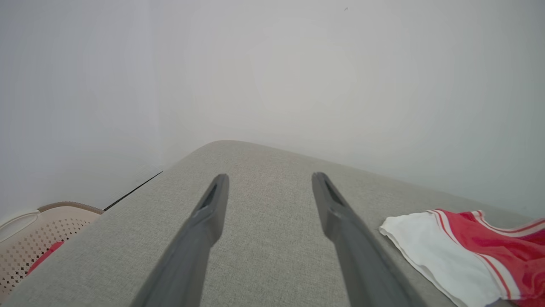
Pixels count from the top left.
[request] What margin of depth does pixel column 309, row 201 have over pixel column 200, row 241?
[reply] Along the optical axis, pixel column 309, row 201 lies beyond pixel column 200, row 241 by 0.271 meters.
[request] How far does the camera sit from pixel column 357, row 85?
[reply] Measured from the camera, pixel column 357, row 85 is 0.558 meters away.
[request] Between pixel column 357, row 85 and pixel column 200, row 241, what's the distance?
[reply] The estimated distance from pixel column 200, row 241 to pixel column 357, row 85 is 0.586 meters.
